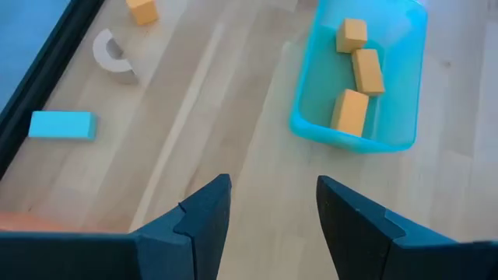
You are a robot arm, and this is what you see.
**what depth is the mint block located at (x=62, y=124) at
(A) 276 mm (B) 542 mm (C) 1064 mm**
(A) 276 mm

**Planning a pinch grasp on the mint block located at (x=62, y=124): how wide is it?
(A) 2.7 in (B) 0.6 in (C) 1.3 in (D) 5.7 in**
(C) 1.3 in

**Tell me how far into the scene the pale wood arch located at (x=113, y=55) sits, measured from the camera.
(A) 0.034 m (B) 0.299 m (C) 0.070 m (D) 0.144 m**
(B) 0.299 m

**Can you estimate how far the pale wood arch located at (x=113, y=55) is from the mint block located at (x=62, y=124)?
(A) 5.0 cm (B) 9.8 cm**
(B) 9.8 cm

